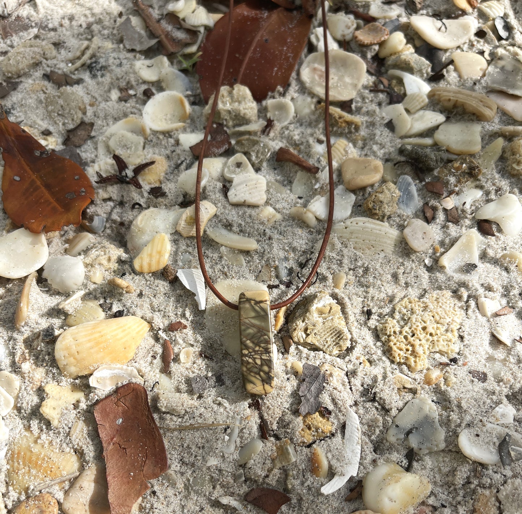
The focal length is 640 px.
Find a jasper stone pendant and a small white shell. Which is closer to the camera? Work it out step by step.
Jasper stone pendant: pixel (255, 342), depth ≈ 22.8 cm
Small white shell: pixel (369, 235), depth ≈ 25.3 cm
Comparison: 22.8 < 25.3
Closer: jasper stone pendant
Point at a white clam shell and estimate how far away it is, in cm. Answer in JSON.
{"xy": [339, 75], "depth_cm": 28.8}
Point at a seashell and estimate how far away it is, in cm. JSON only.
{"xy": [98, 344], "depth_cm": 22.8}
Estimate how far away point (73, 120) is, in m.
0.280
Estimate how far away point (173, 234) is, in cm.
25.6
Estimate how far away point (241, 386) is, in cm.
23.1
